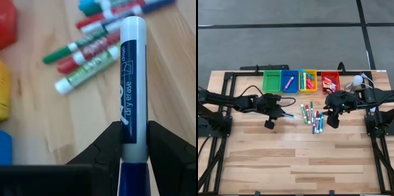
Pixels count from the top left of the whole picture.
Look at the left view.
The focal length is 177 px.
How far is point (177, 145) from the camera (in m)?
0.073
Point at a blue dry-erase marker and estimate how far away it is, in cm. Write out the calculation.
Location: (132, 86)
Edges: (120, 105), (147, 105)
Size in the image = 147 − 120 = 27 px
Real size ≈ 1.6 cm
Distance = focal length × real size ÷ size in the image = 177 × 1.6 ÷ 27 = 10.5 cm
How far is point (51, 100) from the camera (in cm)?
24.2
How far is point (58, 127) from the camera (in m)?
0.224
